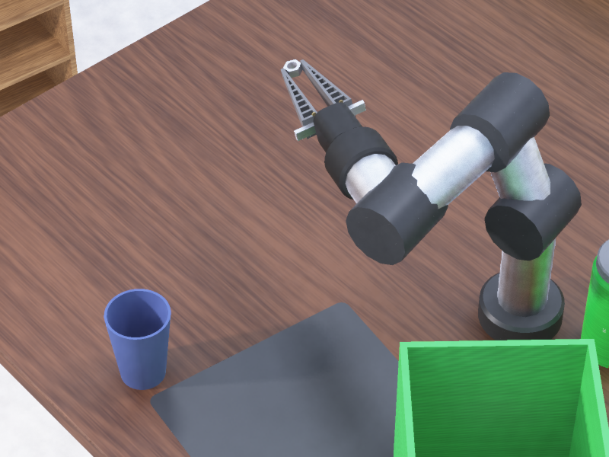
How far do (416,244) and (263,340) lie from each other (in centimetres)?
29.5

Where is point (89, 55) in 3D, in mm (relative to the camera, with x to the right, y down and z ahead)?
(-454, -366, 4002)

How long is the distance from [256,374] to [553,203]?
399mm

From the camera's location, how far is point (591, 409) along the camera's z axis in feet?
6.315

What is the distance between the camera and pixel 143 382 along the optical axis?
7.123ft

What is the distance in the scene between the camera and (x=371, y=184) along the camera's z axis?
2.035 metres

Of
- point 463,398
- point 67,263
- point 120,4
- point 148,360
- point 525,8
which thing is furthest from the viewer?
point 120,4

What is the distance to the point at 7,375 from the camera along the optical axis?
11.189 feet

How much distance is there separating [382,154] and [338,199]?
32.7 centimetres

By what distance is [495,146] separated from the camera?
203.2cm

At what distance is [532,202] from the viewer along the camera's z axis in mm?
2083

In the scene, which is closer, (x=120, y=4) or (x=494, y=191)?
(x=494, y=191)

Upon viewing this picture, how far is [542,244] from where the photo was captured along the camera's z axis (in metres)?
2.084

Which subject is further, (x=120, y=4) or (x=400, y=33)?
(x=120, y=4)

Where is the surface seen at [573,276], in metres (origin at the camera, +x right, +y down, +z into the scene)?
(0.327, 0.059, 2.302)

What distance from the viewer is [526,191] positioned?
207.8 cm

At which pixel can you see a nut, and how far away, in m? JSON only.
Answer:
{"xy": [295, 68], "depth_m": 2.225}

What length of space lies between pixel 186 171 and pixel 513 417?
0.610 meters
